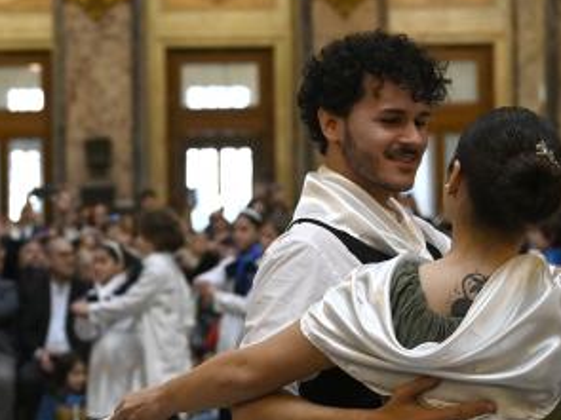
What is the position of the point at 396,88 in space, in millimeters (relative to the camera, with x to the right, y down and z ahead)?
(217, -229, 3782)

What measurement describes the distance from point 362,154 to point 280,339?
555 mm

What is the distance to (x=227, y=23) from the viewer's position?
1116 inches

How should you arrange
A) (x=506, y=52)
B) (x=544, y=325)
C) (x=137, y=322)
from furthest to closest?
(x=506, y=52) → (x=137, y=322) → (x=544, y=325)

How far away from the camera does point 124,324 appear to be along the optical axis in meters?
11.9

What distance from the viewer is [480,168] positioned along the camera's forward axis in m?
3.25

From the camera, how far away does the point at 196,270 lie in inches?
598

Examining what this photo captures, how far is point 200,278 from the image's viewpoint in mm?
13678

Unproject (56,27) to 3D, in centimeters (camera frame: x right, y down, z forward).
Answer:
(-298, -243, 2644)

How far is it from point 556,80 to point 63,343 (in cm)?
1435

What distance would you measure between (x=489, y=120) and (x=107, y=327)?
8.80m

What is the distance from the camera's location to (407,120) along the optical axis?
3.80m

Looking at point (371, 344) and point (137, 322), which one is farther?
point (137, 322)

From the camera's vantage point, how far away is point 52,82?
92.8 ft

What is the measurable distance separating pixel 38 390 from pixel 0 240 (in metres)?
2.09

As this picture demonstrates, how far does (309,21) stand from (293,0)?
5.63 ft

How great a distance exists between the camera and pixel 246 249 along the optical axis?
42.9ft

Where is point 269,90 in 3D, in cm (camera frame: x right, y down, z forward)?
(-16, -170, 2844)

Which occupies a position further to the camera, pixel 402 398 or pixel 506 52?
pixel 506 52

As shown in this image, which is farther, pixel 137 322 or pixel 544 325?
pixel 137 322

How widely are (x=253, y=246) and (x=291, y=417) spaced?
31.3 feet

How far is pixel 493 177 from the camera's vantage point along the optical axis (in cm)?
324

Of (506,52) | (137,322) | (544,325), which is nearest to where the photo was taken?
(544,325)
